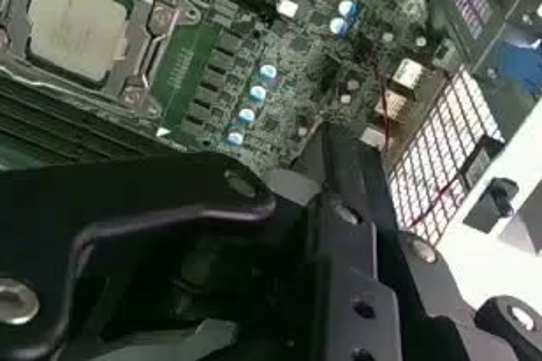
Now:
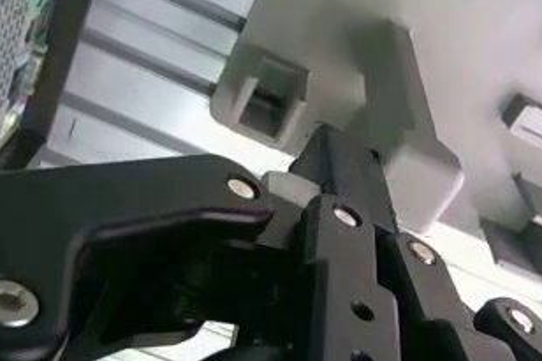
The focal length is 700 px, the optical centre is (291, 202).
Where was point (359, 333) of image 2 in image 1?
on the gripper
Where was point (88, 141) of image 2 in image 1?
hidden
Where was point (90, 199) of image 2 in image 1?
on the gripper
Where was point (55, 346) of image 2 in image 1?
on the gripper
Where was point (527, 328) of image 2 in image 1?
on the gripper
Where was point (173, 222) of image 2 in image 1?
on the gripper
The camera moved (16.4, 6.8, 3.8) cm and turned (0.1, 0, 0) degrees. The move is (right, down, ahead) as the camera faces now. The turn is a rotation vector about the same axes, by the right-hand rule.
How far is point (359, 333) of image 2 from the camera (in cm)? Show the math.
Same point in image 1: it moves with the camera, so can't triangulate
Depth ≈ 9.1 cm
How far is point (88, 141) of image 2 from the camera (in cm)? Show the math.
Same point in image 1: hidden, so can't triangulate
Depth ≈ 39.5 cm
